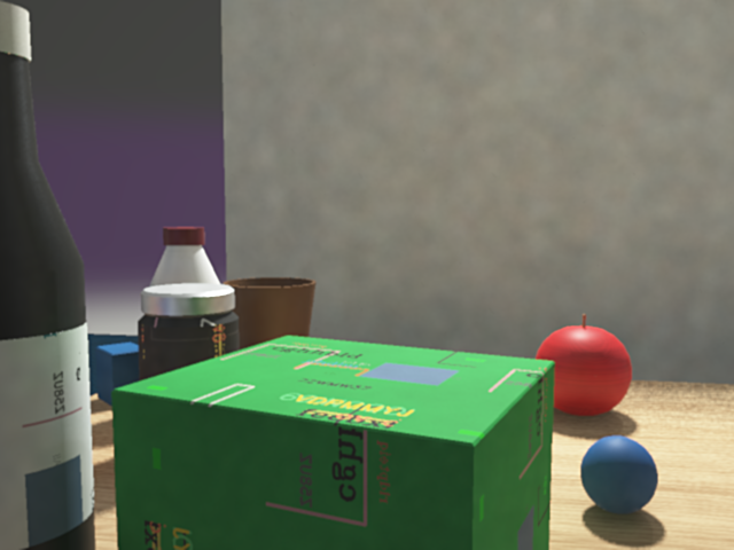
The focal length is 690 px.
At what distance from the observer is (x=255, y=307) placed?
1.957ft

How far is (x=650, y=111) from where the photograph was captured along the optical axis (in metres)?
0.768

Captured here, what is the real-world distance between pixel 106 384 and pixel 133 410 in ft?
1.074

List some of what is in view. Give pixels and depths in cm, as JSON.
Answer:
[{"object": "ball", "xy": [618, 474], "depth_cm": 33.9}, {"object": "bottle", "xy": [0, 306], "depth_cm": 24.1}]

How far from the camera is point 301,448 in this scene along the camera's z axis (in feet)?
0.754

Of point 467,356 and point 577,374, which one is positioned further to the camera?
point 577,374

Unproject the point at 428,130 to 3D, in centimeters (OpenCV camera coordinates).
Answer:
(7.4, -17.4, 82.1)

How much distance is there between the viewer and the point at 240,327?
60.8cm

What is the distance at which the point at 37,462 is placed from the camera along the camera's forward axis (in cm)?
25.2

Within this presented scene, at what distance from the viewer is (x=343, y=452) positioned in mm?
223

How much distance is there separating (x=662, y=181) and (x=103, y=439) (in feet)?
2.087

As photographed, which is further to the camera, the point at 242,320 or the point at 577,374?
the point at 242,320

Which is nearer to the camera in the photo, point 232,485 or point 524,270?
point 232,485

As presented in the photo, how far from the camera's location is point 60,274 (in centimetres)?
25.5

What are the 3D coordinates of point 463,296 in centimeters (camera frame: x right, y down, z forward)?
(11.8, 2.6, 83.3)

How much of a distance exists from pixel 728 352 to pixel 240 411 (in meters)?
0.713

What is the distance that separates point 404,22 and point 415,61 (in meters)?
0.048

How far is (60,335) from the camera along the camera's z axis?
10.08 inches
